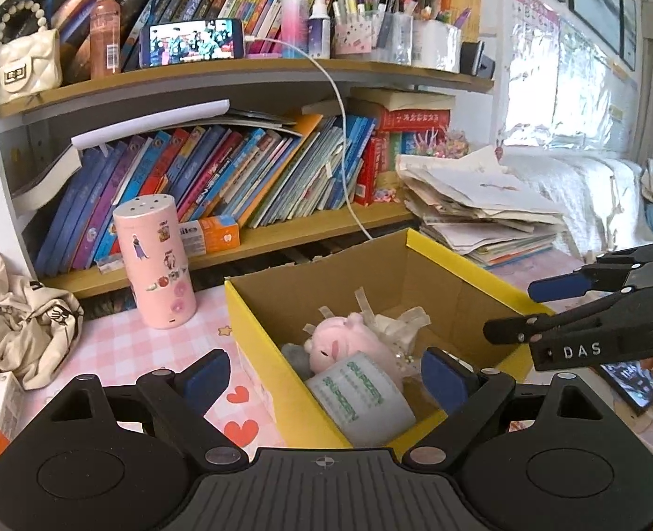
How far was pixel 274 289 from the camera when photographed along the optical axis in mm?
358

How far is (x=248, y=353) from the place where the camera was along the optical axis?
31.7cm

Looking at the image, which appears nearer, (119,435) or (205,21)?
(119,435)

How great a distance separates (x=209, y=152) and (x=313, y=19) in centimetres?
27.1

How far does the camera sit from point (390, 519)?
0.142 feet

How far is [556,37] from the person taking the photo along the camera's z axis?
1097 mm

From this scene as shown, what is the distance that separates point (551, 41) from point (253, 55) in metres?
1.464

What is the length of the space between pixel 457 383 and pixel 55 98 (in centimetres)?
50.6

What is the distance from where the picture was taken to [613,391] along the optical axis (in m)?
0.317

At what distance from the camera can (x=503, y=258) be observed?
580mm

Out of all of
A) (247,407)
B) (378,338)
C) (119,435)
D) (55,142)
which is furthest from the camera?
(55,142)

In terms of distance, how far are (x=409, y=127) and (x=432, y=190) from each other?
0.197 m

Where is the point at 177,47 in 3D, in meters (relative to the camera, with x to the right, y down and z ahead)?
(-0.214, -0.312, 0.396)

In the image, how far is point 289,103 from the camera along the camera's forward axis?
63.4cm

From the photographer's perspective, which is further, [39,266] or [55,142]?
[55,142]

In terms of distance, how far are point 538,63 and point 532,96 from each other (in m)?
0.162

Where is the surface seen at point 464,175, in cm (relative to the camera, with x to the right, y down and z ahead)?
(28.8, -18.9, 67.4)

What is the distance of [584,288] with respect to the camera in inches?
8.08

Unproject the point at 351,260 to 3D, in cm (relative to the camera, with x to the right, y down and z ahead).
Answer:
(2.8, -0.6, 40.0)

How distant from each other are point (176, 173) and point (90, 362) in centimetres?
31.6

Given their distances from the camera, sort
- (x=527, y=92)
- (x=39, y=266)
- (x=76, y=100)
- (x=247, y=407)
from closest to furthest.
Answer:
(x=247, y=407) < (x=76, y=100) < (x=39, y=266) < (x=527, y=92)

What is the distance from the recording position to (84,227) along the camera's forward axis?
0.460m

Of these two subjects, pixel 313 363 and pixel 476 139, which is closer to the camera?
pixel 313 363
